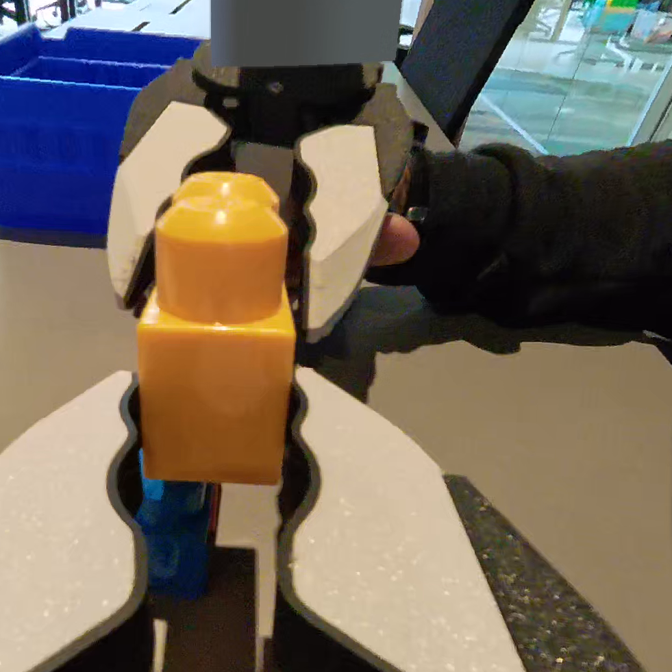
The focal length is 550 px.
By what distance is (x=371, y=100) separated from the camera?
0.233 meters

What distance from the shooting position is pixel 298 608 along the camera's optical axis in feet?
0.223

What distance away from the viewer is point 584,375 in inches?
14.47

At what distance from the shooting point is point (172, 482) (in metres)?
0.166

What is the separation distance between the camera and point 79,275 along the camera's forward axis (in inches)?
14.13

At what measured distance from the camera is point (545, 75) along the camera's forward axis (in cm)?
484.6

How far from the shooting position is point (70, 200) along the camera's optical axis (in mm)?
390

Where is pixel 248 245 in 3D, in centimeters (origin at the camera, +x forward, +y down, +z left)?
(10.5, -1.6, 1.7)

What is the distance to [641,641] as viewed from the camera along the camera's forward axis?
0.217 metres

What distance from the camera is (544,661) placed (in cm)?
6.8

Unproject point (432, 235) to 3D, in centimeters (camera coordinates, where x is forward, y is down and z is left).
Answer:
(35.9, -5.5, -5.0)
